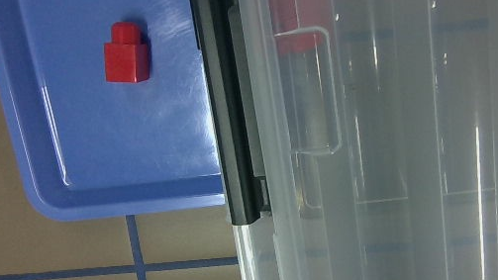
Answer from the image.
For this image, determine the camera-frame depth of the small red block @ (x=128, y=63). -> 44.5 cm
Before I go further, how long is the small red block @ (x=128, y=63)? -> 5.9 cm
